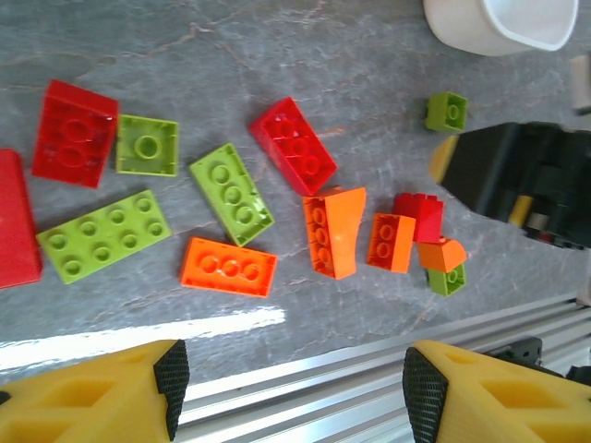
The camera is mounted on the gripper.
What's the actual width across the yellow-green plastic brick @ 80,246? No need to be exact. ~3 centimetres
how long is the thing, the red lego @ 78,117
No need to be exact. ~5 centimetres
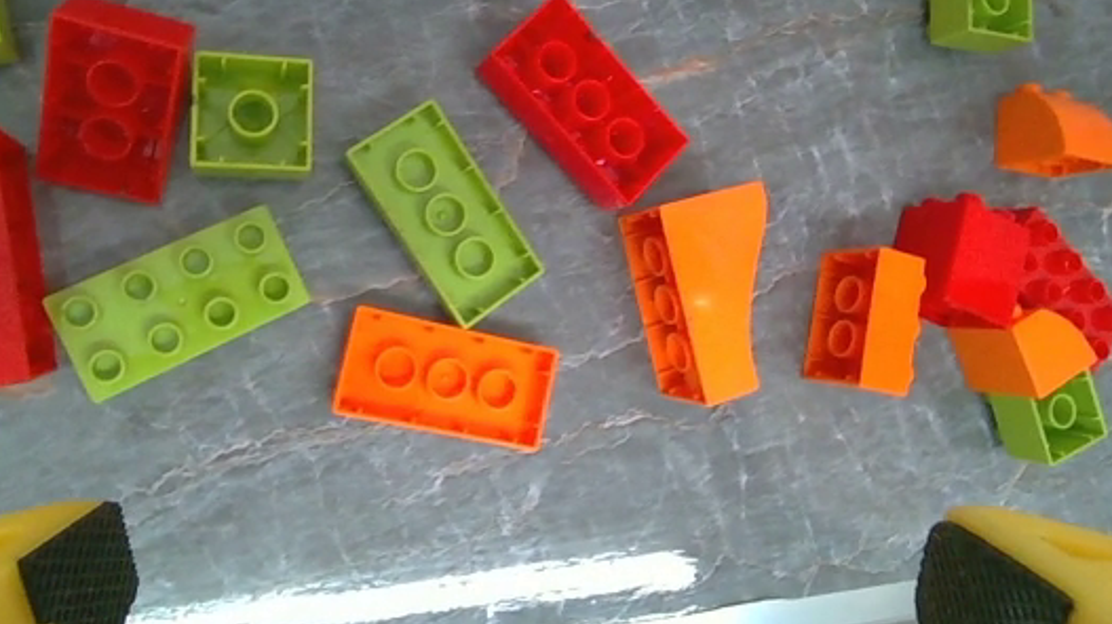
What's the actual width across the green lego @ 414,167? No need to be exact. ~3 centimetres
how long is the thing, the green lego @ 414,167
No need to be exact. ~6 centimetres
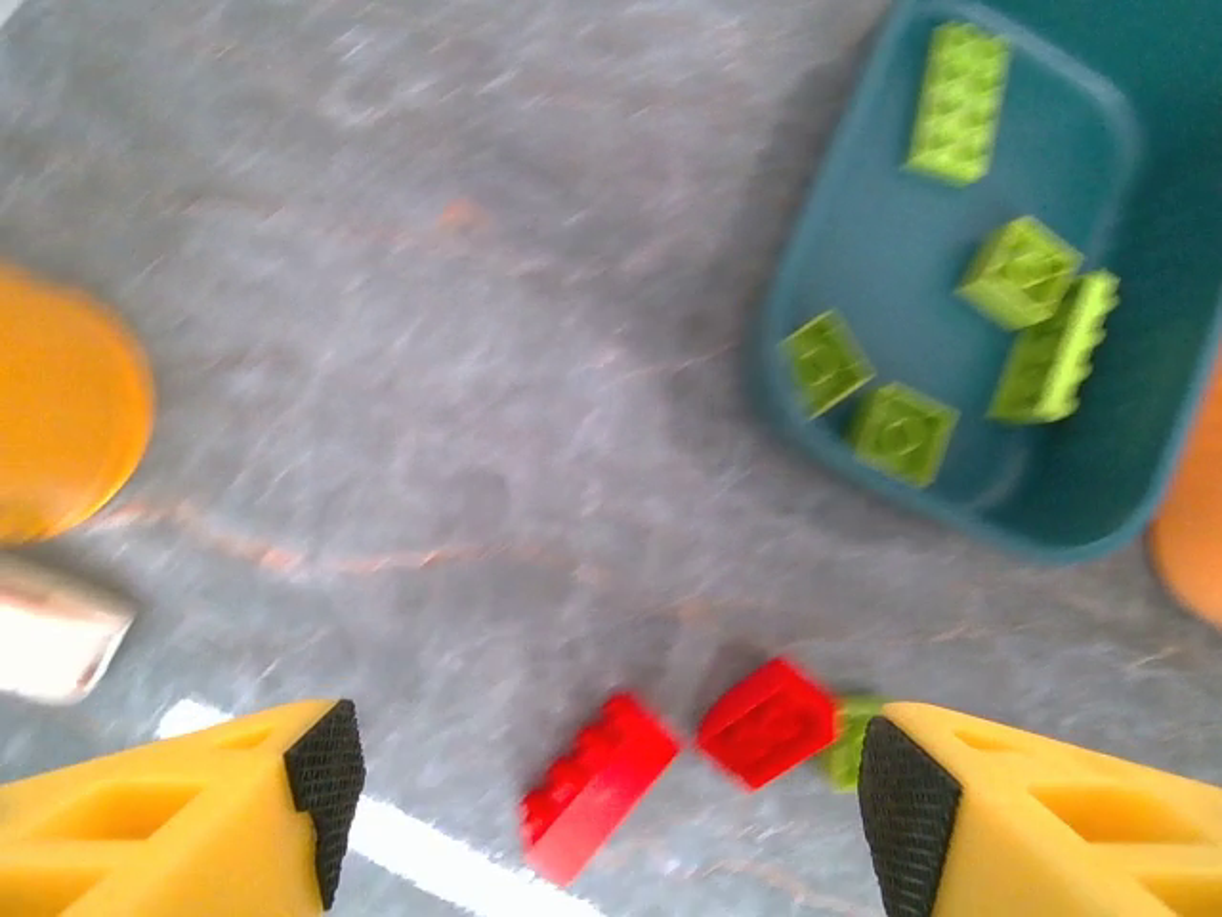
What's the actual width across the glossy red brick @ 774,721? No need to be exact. ~5 centimetres
